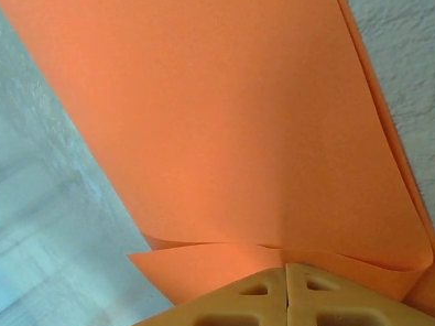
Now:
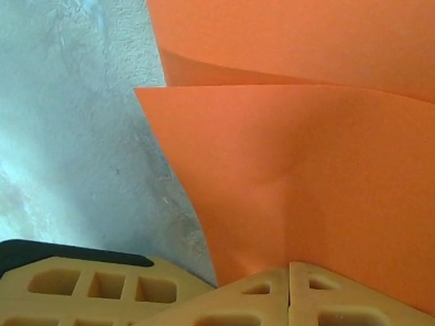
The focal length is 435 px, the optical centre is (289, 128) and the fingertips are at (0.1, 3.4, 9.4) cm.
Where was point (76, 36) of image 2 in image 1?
[99, 214]
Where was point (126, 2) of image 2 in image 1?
[114, 196]
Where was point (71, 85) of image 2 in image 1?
[107, 242]
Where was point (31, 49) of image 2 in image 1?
[81, 220]
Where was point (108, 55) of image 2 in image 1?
[119, 226]
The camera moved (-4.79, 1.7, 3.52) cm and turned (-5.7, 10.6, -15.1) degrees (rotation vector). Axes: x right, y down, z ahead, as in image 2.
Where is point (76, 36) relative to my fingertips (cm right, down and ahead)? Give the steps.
Same point in image 1: (99, 214)
Lens distortion: small
Without the rotation = (99, 214) rotated by (5.7, -10.6, 15.1) degrees = (-16, 108)
Disparity in x = -16 − 76 = -92 px
Pixels from centre = -16 − 289 = -305 px
Depth = (focal length × move right − pixels from centre × move ahead) ÷ disparity = (435 × (-4.79) − (-305) × 3.52) ÷ (-92) = (-2083.65 − (-1073.6)) ÷ (-92) = -1010.05 ÷ (-92) = 11.0 cm
Right of the camera = (x − centre x) × depth ÷ focal length = (76 − 289) × 11.0 ÷ 435 = -5.4 cm
Down from the camera = (y − centre y) × depth ÷ focal length = (36 − 128) × 11.0 ÷ 435 = -2.3 cm
From the fingertips = (right, down, depth) − fingertips = (-5.4, -2.3, 11.0) − (0.1, 3.4, 9.4) = (-5.5, -5.7, 1.6) cm
Between the fingers? no
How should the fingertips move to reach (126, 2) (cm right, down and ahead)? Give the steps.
Same point in image 1: (114, 196)
Lens distortion: small
Without the rotation = (114, 196) rotated by (5.7, -10.6, 15.1) degrees = (6, 94)
Disparity in x = 6 − 126 = -120 px
Pixels from centre = 6 − 289 = -283 px
Depth = (focal length × move right − pixels from centre × move ahead) ÷ disparity = (435 × (-4.79) − (-283) × 3.52) ÷ (-120) = (-2083.65 − (-996.16)) ÷ (-120) = -1087.49 ÷ (-120) = 9.1 cm
Right of the camera = (x − centre x) × depth ÷ focal length = (126 − 289) × 9.1 ÷ 435 = -3.4 cm
Down from the camera = (y − centre y) × depth ÷ focal length = (2 − 128) × 9.1 ÷ 435 = -2.6 cm
From the fingertips = (right, down, depth) − fingertips = (-3.4, -2.6, 9.1) − (0.1, 3.4, 9.4) = (-3.5, -6.0, -0.3) cm
Between the fingers? no
